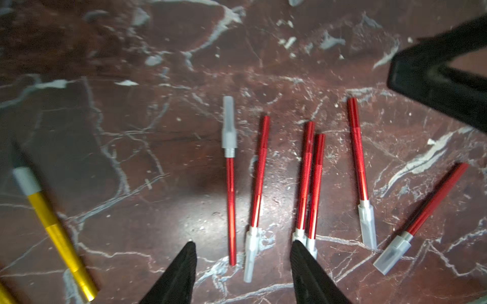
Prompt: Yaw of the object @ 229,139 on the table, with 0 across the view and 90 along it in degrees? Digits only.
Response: 89

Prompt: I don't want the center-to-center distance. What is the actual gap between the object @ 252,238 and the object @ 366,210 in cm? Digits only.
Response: 7.9

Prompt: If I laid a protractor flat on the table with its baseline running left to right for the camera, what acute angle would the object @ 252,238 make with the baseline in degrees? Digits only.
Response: 85

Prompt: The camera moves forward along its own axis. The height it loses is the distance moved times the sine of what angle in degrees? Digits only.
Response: 80

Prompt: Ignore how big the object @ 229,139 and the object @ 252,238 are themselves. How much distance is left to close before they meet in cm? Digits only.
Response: 0.9

